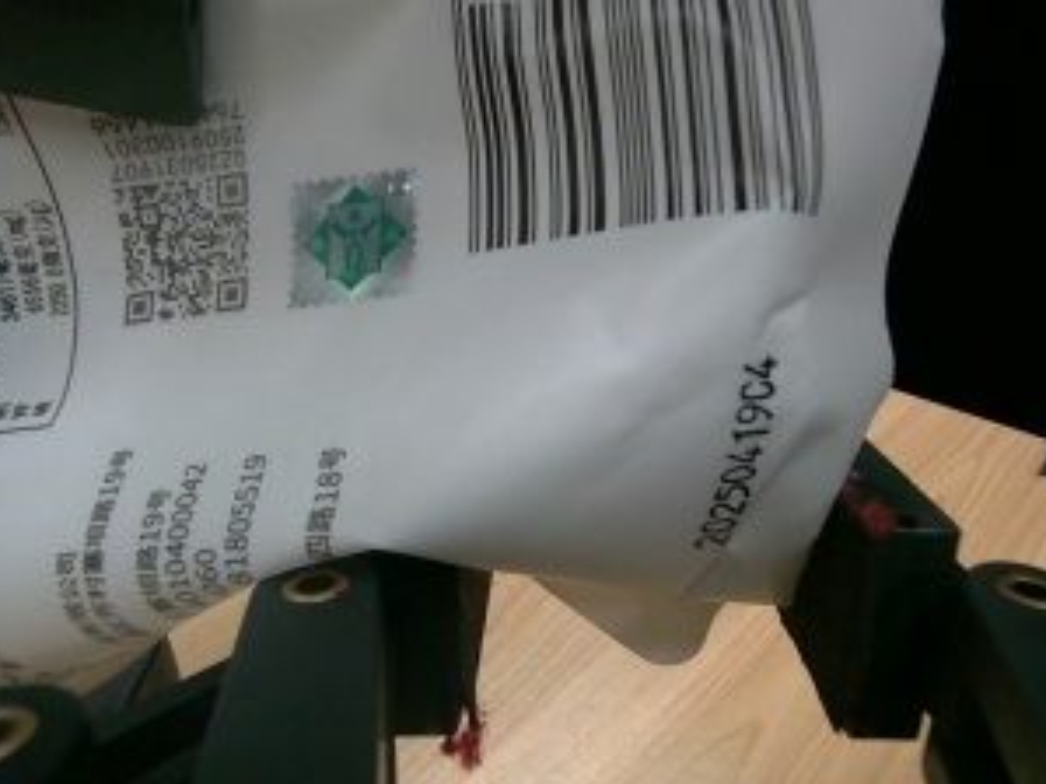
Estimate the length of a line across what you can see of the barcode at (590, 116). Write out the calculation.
Physical size ≈ 2.8 cm
Endpoints: (468, 126), (817, 100)
Size in the image = √((817 − 468)² + (126 − 100)²) = 350 px
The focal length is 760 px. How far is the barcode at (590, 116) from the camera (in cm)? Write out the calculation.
Depth = focal length × physical size ÷ size in the image = 760 × 2.8 ÷ 350 = 6.1 cm
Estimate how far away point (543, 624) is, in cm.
24.6
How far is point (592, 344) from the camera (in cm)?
6.0
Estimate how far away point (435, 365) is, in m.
0.064
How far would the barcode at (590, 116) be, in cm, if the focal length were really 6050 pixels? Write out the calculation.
Depth = focal length × physical size ÷ size in the image = 6050 × 2.8 ÷ 350 = 48.4 cm
